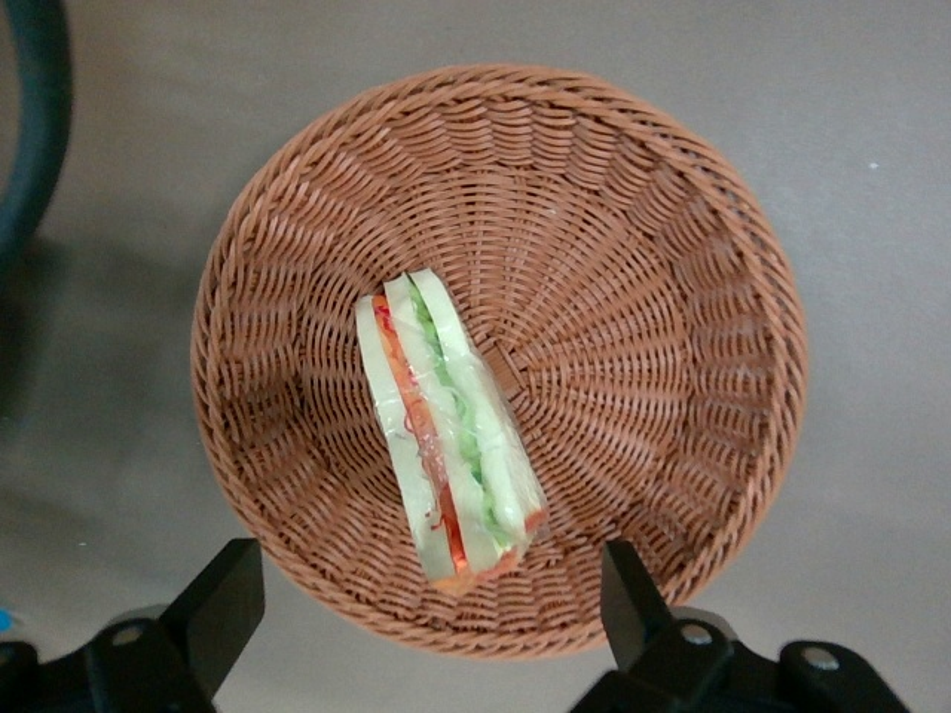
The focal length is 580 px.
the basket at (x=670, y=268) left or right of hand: right
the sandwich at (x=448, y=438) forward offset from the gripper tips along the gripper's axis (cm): 7.7
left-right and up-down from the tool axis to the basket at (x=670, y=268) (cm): 11.1 right and 7.9 up
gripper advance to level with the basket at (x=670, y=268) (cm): 14.7
